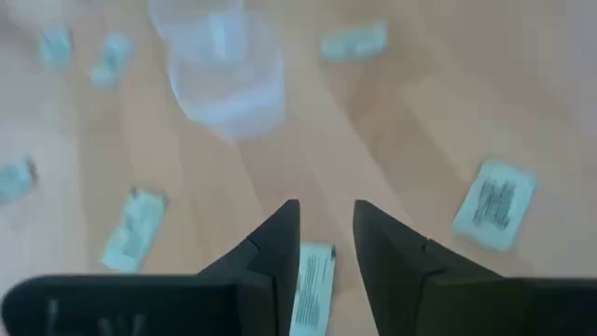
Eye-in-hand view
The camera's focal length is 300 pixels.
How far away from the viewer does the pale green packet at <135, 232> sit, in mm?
I'd estimate 232mm.

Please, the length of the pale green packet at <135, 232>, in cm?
It measures roughly 6.1cm.

